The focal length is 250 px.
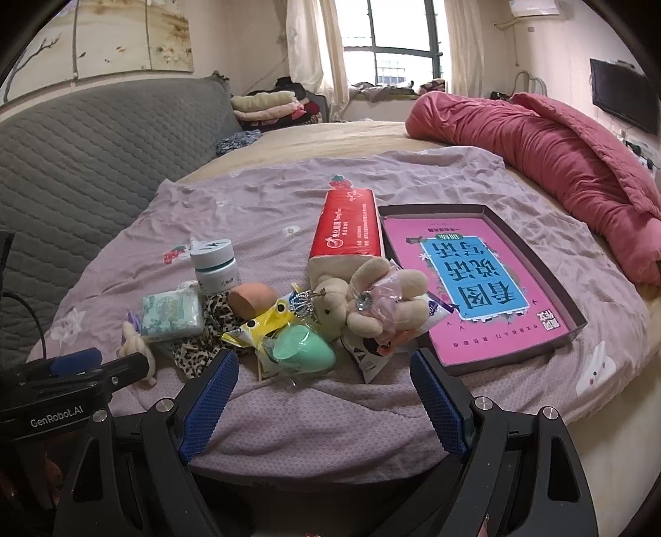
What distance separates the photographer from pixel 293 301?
0.28 m

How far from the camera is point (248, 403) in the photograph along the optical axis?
8.54 inches

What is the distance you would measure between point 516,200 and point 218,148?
149.5 centimetres

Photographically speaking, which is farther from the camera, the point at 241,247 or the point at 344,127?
the point at 344,127

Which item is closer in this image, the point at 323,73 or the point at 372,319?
the point at 372,319

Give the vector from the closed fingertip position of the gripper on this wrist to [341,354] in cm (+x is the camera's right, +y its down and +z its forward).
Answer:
(1.4, 3.4, 11.6)

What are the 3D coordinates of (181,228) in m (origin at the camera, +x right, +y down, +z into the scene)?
(-0.338, -0.126, 0.517)

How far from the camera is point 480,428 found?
0.201 feet

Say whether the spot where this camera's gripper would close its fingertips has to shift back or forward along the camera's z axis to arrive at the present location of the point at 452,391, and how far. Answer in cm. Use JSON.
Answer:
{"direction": "back", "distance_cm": 5.0}

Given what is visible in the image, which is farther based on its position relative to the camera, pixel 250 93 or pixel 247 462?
pixel 250 93

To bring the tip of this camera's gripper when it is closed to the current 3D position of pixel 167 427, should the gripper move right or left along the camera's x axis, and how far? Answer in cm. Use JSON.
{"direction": "left", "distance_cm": 5.2}

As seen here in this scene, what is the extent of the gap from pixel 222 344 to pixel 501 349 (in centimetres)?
29.8

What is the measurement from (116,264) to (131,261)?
0.05m

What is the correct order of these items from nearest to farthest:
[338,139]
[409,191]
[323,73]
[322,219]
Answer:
[322,219] → [409,191] → [338,139] → [323,73]

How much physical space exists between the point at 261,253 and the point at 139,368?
0.960 ft

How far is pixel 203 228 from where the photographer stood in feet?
1.67

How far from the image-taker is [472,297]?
0.28 m

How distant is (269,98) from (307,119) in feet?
1.18

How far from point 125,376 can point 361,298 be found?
0.630 ft

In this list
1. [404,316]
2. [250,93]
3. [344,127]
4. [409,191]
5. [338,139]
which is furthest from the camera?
[250,93]

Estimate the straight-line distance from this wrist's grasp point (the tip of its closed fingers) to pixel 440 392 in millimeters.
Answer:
63

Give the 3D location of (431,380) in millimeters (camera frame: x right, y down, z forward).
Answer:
(42, 39, 91)

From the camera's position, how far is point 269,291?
10.51 inches

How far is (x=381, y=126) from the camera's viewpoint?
4.512 feet

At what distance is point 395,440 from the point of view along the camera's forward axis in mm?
189

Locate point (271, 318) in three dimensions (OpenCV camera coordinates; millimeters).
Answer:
(-57, 37, 259)

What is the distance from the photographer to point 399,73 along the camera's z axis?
101.63 inches
